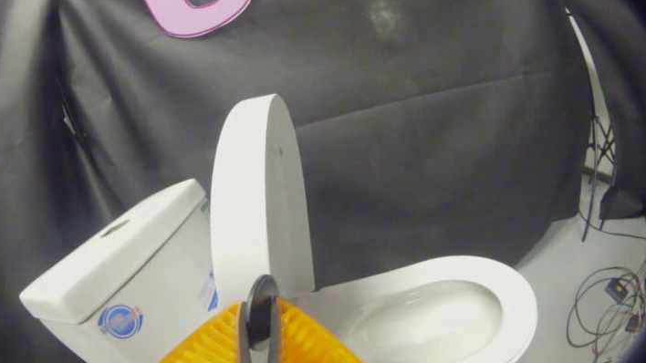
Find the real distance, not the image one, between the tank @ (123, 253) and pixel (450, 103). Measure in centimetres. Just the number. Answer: 72.1
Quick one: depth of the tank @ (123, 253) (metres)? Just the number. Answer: 0.237
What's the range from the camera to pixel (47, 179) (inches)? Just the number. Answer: 16.0
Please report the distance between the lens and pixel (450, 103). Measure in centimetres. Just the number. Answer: 65.8
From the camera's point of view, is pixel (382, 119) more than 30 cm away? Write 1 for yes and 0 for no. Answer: 1
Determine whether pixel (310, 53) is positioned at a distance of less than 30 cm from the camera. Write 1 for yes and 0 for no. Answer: 0
